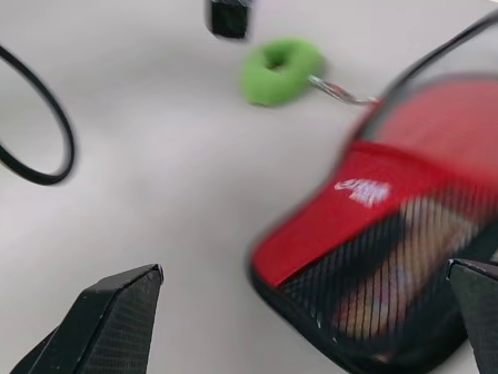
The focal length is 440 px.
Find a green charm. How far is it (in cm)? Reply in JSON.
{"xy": [281, 70], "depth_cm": 35.3}
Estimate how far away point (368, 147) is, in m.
0.296
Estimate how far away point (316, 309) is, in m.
0.250
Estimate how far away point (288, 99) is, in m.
0.352
